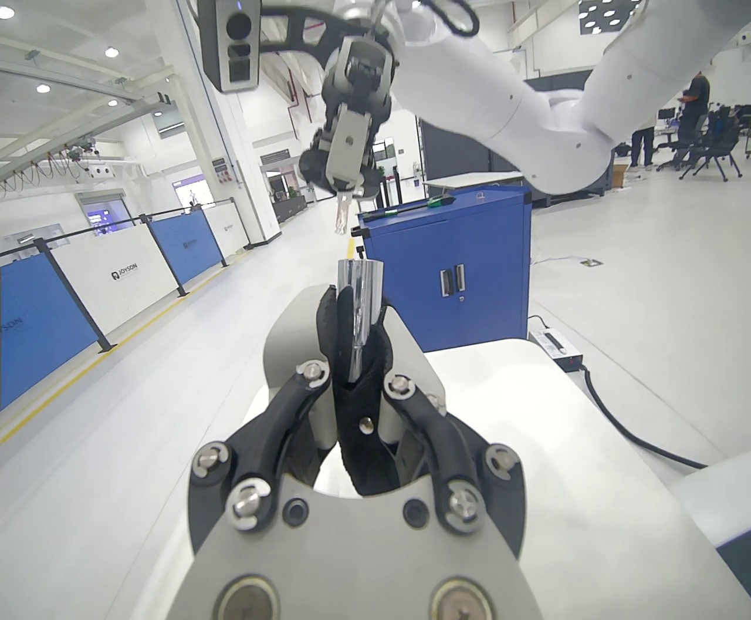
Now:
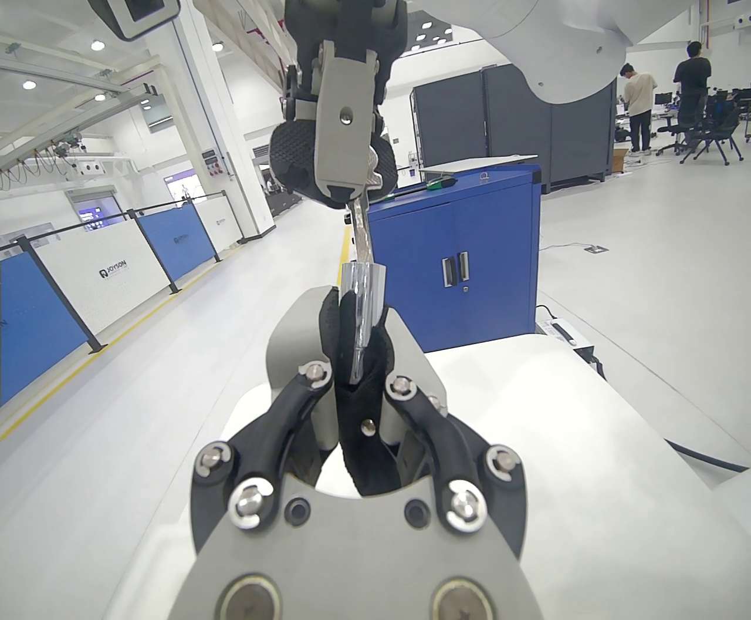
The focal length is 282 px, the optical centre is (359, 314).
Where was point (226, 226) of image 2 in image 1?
[233, 232]
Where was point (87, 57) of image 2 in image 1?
[103, 65]
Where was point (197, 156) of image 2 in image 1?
[207, 164]
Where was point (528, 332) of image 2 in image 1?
[520, 337]
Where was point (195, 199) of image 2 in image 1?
[203, 206]
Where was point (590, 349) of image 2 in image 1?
[579, 357]
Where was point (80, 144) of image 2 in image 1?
[93, 149]
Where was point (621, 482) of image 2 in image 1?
[571, 456]
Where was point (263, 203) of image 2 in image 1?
[270, 210]
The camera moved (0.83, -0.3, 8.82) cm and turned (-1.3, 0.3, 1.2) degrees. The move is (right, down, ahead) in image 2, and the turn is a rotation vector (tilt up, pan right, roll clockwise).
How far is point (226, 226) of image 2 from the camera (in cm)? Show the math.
In image 1: (233, 232)
Lens distortion: small
With the camera's turn undone = (233, 232) rotated by (1.3, -0.3, -1.2) degrees = (229, 228)
Shift in x = 229 - 226 = 3 px, too small to triangulate
Depth by eye ≈ 545.5 cm
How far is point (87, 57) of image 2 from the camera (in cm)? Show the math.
In image 1: (103, 65)
Lens distortion: too large to triangulate
Depth by eye ≈ 375.3 cm
